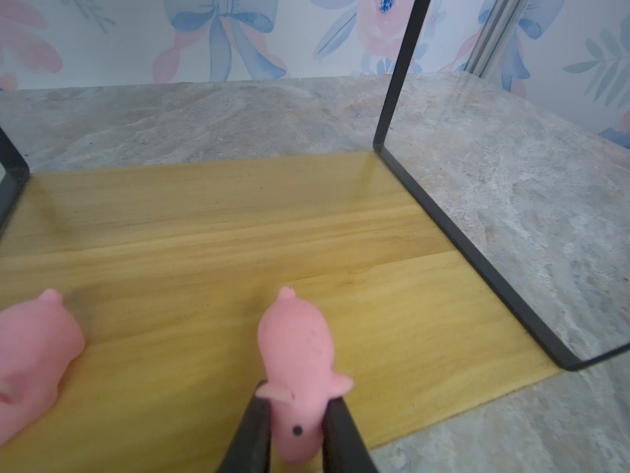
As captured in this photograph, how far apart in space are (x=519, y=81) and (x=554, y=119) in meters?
0.16

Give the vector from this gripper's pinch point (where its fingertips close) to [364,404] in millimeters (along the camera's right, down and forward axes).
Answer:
(29, 15, 22)

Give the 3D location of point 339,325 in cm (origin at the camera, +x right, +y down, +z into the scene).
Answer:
(1.2, 4.3, 13.6)

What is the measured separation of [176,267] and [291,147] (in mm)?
167

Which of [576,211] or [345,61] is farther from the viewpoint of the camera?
[345,61]

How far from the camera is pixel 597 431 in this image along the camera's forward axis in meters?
0.14

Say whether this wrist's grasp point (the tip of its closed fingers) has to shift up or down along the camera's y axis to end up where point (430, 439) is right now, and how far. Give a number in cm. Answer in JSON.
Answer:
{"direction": "down", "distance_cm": 3.2}

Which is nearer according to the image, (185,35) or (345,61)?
(185,35)

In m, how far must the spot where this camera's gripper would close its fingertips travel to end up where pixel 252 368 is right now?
0.03

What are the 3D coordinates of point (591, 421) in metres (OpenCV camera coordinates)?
(0.136, 0.085, 0.139)

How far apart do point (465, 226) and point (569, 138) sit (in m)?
0.29

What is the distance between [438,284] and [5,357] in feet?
0.65

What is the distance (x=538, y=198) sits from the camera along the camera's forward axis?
27.1 centimetres

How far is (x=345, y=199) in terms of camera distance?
20.6cm

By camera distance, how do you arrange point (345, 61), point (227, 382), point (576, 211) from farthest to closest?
point (345, 61)
point (576, 211)
point (227, 382)

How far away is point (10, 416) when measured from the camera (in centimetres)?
7.8

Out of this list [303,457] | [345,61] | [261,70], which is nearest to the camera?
[303,457]

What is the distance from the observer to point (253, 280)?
146 mm

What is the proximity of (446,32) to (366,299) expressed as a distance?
56.8 centimetres

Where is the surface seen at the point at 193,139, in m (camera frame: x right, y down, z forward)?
(-0.119, -0.088, 0.250)

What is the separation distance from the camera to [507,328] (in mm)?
153

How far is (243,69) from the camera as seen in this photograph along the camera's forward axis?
386mm

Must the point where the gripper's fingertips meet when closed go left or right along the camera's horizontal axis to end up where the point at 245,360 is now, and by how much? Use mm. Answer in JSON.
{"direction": "left", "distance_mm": 24}

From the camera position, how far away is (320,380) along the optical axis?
0.08 m

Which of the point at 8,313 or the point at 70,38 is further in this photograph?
the point at 70,38

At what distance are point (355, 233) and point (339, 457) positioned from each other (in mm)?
133

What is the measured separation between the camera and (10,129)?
0.715ft
